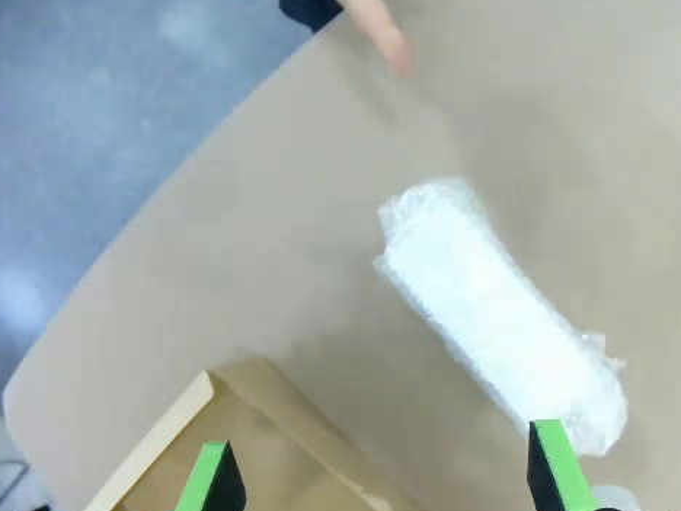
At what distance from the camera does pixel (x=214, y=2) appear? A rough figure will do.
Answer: 145cm.
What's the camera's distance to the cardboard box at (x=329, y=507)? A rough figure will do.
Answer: 34cm.
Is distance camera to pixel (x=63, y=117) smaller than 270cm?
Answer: Yes.
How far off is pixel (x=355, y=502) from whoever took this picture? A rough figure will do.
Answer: 34cm.
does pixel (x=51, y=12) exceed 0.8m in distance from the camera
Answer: Yes.
